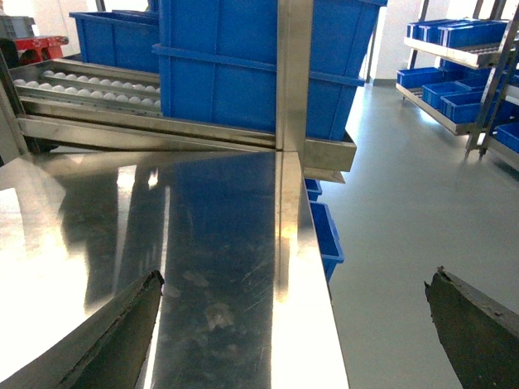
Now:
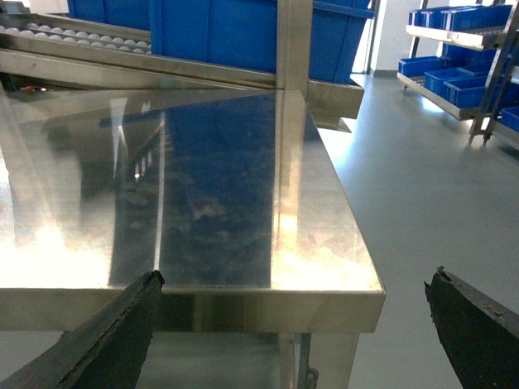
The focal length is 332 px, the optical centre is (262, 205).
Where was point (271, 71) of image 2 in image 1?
[270, 130]
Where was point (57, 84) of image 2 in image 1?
[76, 145]
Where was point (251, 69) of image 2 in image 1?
[252, 128]
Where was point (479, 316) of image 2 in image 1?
on the gripper
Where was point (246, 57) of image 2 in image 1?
[248, 117]
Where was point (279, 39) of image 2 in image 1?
[278, 109]
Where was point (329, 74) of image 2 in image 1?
[324, 131]
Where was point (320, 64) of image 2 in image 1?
[316, 123]
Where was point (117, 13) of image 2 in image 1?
[126, 57]
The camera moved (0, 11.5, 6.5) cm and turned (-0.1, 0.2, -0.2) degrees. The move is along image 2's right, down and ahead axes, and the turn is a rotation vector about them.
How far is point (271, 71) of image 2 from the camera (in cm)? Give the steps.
In image 1: (270, 130)
Lens distortion: small
Without the rotation = (270, 130) rotated by (0.1, -0.2, 0.2) degrees = (269, 129)
Disparity in y = 129 - 71 = 58 px
Pixels from centre = 129 - 205 = -76 px
Depth = (focal length * move down - pixels from centre * move ahead) / disparity = (332 * 11.5 - (-76) * 6.5) / 58 = (3818 - (-494)) / 58 = 4312 / 58 = 74.3 cm
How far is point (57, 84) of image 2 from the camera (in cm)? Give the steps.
In image 1: (76, 145)
Lens distortion: small
Without the rotation = (76, 145) rotated by (0.1, -0.2, 0.2) degrees = (75, 144)
Disparity in y = 144 - 84 = 60 px
Pixels from centre = 144 - 205 = -61 px
Depth = (focal length * move down - pixels from centre * move ahead) / disparity = (332 * 11.5 - (-61) * 6.5) / 60 = (3818 - (-396.5)) / 60 = 4214.5 / 60 = 70.2 cm
